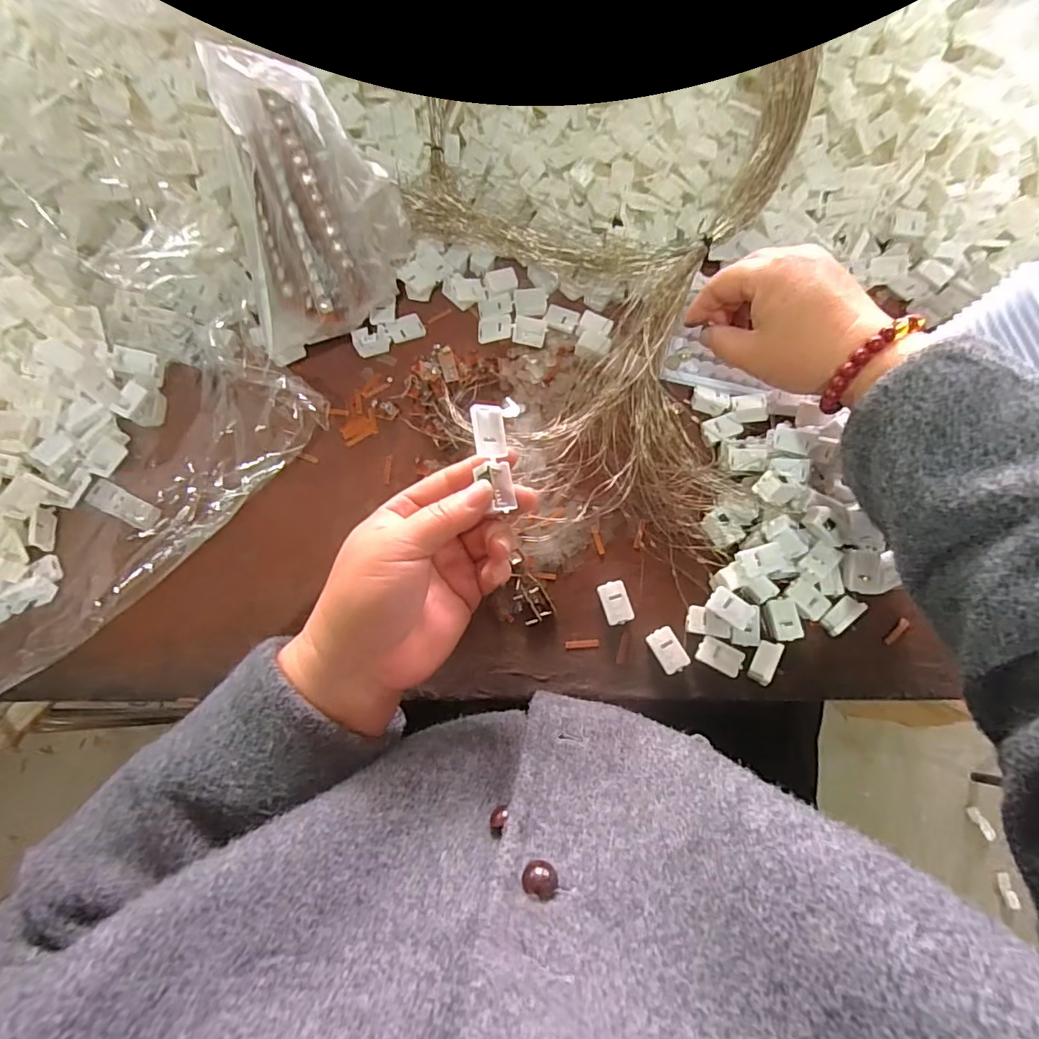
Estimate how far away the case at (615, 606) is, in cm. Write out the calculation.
Opposite edges: (607, 582), (623, 625)
Actual size ~ 3.1 cm
Size in the image = sqrt((623 - 607)**2 + (625 - 582)**2) = 46 px
Focal length ~ 510 px
Depth = focal length * actual size / size in the image = 510 * 3.1 / 46 = 34.4 cm
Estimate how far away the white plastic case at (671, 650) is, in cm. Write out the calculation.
Opposite edges: (655, 630), (681, 671)
Actual size ~ 3.2 cm
Size in the image = sqrt((681 - 655)**2 + (671 - 630)**2) = 49 px
Depth = focal length * actual size / size in the image = 510 * 3.2 / 49 = 33.3 cm
